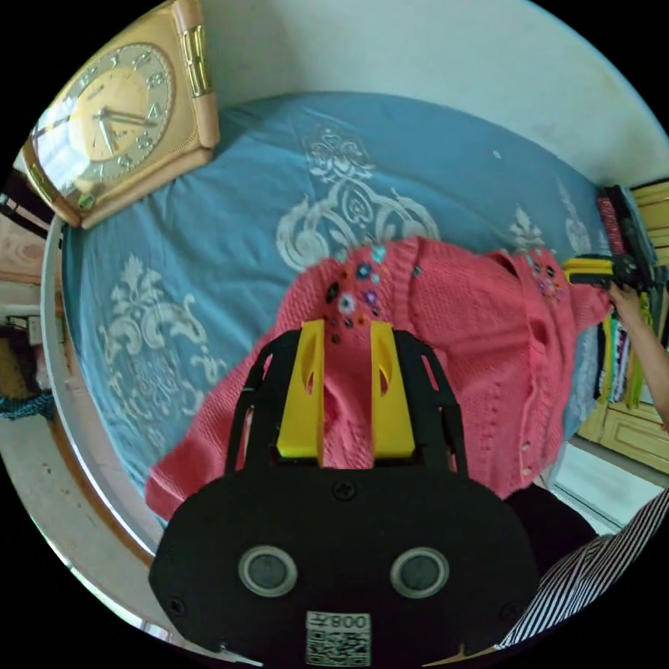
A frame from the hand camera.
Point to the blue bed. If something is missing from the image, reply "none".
(x=229, y=220)

